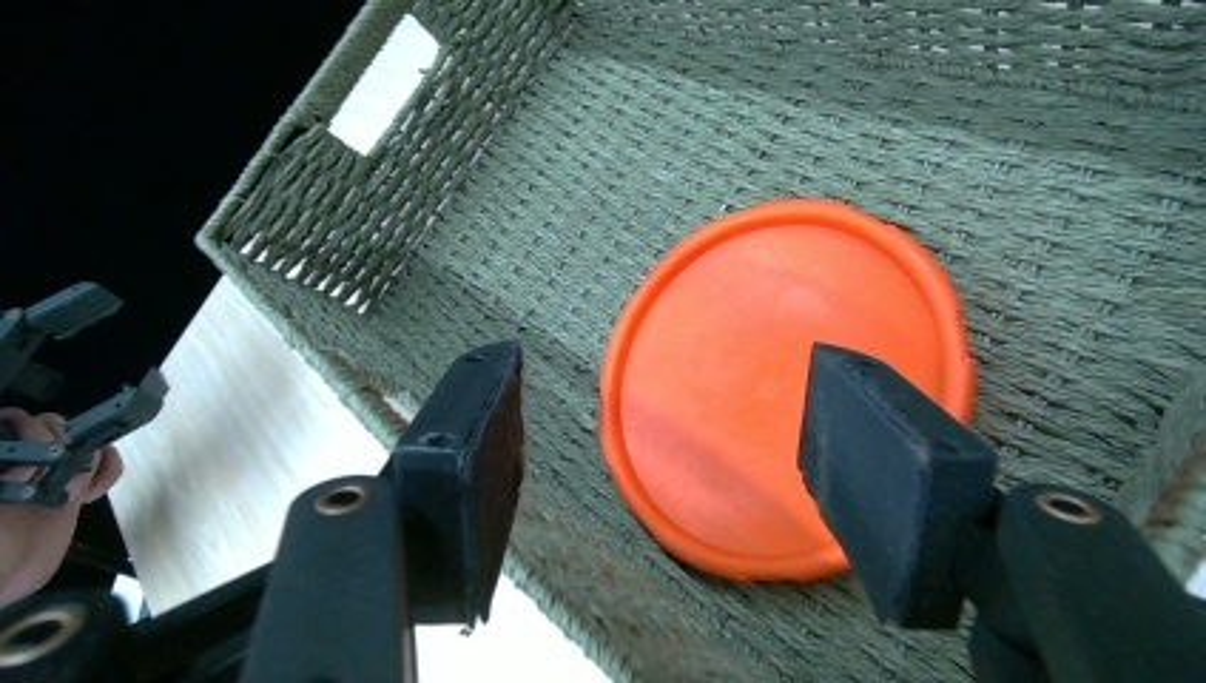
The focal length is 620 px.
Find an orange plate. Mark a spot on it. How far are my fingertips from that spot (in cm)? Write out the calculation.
Where the fingertips would meet: at (651, 377), depth: about 11.2 cm
Orange plate: at (797, 274), depth: about 25.2 cm
Forward = object depth - fingertip depth = 25.2 - 11.2 = 14.0 cm
Right of the fingertips: about 7.1 cm
Down from the fingertips: about -3.4 cm
Total distance = sqrt(forward^2 + right^2 + down^2) = sqrt(14.0^2 + 7.1^2 + (-3.4)^2) = 16.1 cm
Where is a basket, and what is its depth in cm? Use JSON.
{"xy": [610, 120], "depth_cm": 36.7}
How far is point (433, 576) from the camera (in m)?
0.075
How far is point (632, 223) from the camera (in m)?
0.331
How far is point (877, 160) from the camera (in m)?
0.274
